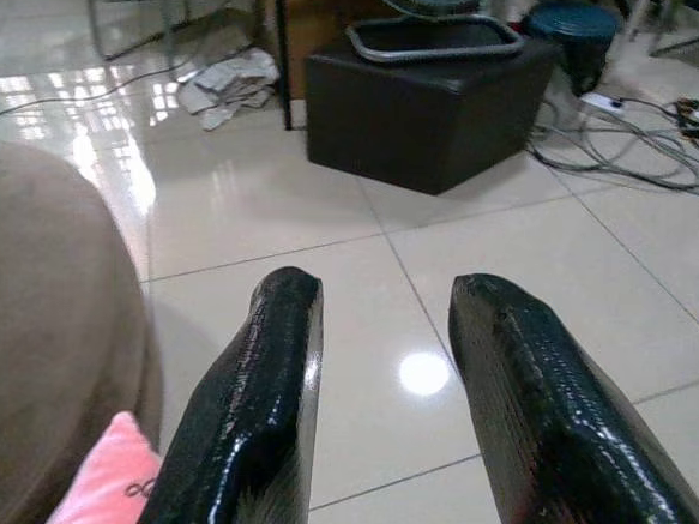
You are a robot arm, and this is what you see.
**how much further is the surface at (378, 48) than the pillow near (104, 483) from the cam**
57.6 centimeters.

**how much further is the surface at (666, 254) than the surface at (98, 455) from the cam**
58.3 centimeters.

**how much further is the surface at (559, 30) than the surface at (378, 491) from the cam**
40.6 centimeters.

**What is the distance between the surface at (513, 64) and the pillow near (104, 483), measured point to point?**
103.1 centimeters.

**Distance of the surface at (498, 203) from the lens?**
115.0 centimeters.

